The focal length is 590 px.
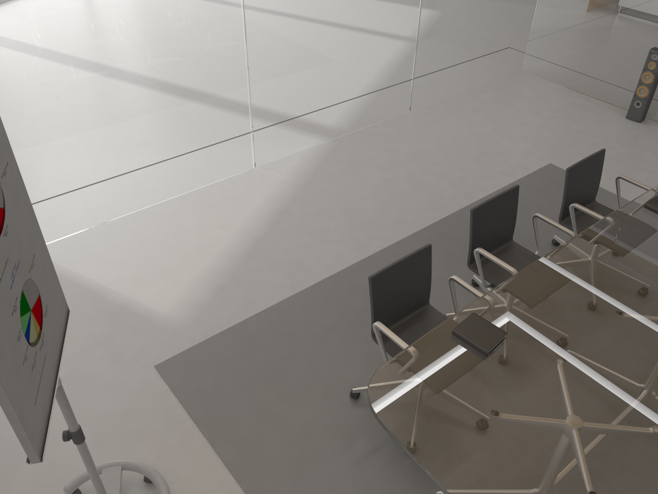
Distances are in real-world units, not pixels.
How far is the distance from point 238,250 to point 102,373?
1.29 m

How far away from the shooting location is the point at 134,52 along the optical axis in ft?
13.0

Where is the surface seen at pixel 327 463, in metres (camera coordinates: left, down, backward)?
(0.01, 1.07, -2.91)

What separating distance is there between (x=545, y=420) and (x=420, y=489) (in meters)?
0.83

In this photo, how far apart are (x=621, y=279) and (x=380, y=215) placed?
2.02m

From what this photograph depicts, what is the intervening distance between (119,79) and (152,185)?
87 cm

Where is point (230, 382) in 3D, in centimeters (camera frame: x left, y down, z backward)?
(55, 75, -330)

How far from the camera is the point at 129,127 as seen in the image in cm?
420

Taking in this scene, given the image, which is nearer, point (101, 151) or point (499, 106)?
point (101, 151)

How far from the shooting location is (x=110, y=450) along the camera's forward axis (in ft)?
9.71

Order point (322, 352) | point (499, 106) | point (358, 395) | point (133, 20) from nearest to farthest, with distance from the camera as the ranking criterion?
point (358, 395)
point (322, 352)
point (133, 20)
point (499, 106)

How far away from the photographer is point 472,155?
536 cm

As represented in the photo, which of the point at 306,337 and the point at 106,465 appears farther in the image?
the point at 306,337

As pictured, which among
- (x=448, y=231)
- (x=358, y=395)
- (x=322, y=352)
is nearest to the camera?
(x=358, y=395)

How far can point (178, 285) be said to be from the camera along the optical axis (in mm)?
3930

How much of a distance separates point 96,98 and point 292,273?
1751 mm

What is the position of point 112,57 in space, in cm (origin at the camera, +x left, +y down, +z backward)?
(142, -124, -388)

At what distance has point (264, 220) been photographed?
4519mm

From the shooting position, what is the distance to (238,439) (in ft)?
9.89

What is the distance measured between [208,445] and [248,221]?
1942 mm

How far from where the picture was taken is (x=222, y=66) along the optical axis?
4.43 meters

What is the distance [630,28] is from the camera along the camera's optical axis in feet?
19.1

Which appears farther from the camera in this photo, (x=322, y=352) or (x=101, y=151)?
(x=101, y=151)
